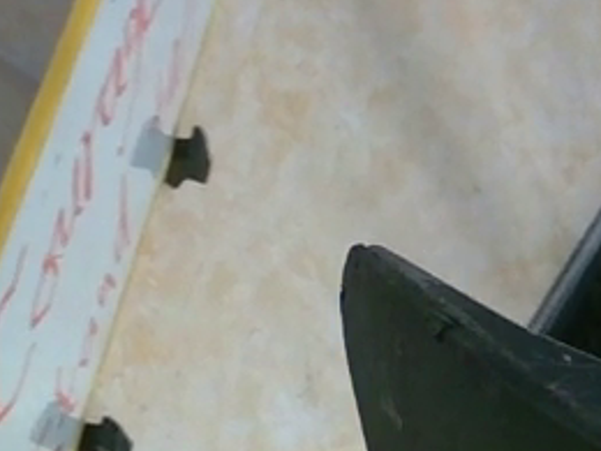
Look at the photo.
In camera coordinates, pixel (551, 234) has a depth of seventy-two centimetres.
The scene depth at pixel (329, 183) is fifty-eight centimetres.
distance from pixel (12, 139) to pixel (551, 234) is roughly forty-one centimetres
Looking through the camera, pixel (516, 72) is about seventy-four centimetres away.
The camera's distance to pixel (160, 398) comes out to forty-seven centimetres.
The depth of pixel (579, 21) is eighty-one centimetres.
